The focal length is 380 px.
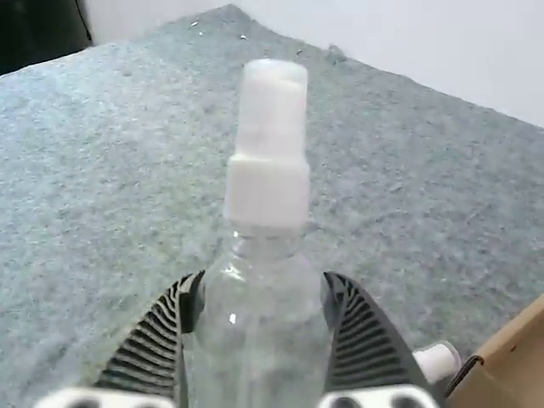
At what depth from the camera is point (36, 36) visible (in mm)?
1103

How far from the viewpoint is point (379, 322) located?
102 millimetres

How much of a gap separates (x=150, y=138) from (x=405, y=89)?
12.58 inches

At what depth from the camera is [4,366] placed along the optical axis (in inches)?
9.32

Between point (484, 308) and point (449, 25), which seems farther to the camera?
point (449, 25)

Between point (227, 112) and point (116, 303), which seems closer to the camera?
point (116, 303)

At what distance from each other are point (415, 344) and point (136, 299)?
0.193 metres

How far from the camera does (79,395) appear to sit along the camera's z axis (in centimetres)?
7.5

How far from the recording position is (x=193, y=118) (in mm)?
446

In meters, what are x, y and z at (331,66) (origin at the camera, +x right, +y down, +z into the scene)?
(0.073, -0.194, 0.541)

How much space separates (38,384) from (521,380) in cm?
29.2

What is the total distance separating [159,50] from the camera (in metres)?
0.592

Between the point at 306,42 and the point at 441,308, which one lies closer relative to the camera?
the point at 441,308

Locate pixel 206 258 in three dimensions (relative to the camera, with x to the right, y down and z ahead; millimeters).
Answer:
(-57, 42, 298)

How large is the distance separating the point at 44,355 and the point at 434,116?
0.435m

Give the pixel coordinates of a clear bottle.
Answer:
(256, 332)

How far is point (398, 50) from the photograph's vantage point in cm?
51.0

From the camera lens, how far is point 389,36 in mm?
509
